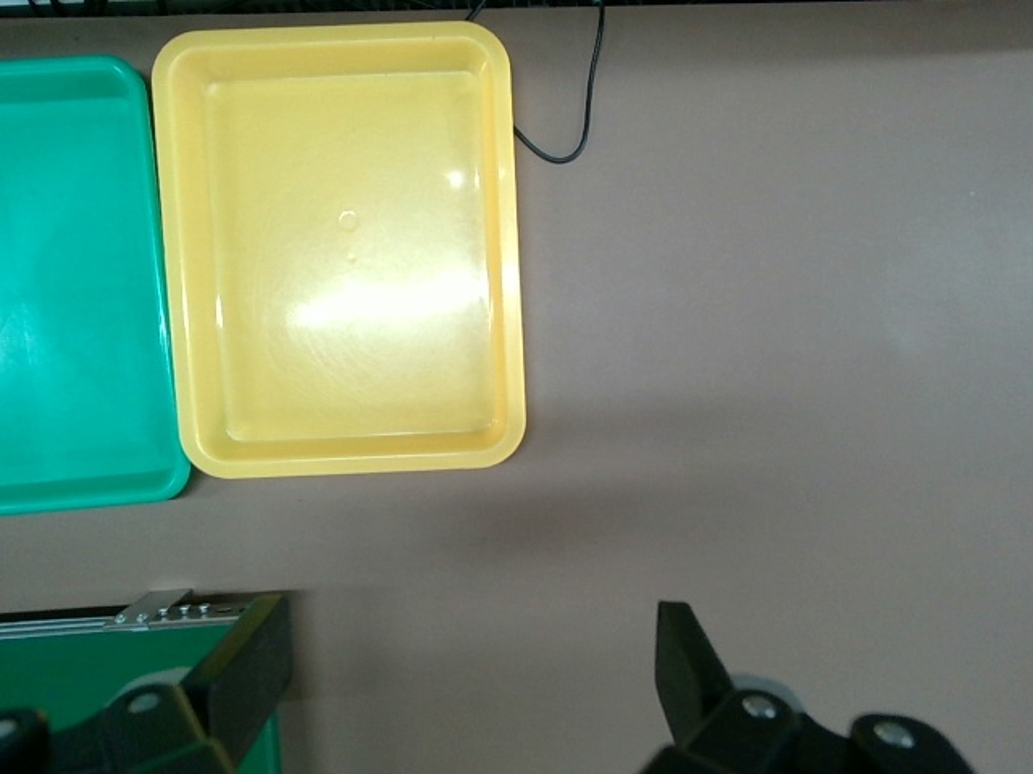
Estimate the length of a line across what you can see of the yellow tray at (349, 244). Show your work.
Real span ≈ 26.3 cm
Edge pixels: (165, 257), (516, 241)
Apparent span = √((516 − 165)² + (257 − 241)²) = 351 px
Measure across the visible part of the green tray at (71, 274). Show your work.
Real span ≈ 33.5 cm
Edge pixels: (95, 57), (95, 505)
Apparent span = 505 − 57 = 448 px
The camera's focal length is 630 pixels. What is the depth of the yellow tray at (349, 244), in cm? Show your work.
Distance = focal length × real span / apparent span = 630 × 26.3 / 351 = 47.2 cm
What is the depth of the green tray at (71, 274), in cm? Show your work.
Distance = focal length × real span / apparent span = 630 × 33.5 / 448 = 47.1 cm
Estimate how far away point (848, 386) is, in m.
0.516
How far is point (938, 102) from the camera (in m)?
0.503
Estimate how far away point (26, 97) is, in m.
0.473
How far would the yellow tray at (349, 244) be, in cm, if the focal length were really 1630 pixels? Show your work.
Distance = focal length × real span / apparent span = 1630 × 26.3 / 351 = 122.1 cm
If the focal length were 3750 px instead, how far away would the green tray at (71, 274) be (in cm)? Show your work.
Distance = focal length × real span / apparent span = 3750 × 33.5 / 448 = 280.4 cm
